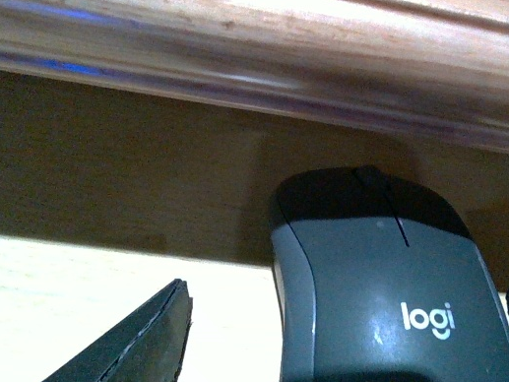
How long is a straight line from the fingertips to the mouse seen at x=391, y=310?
0.6 in
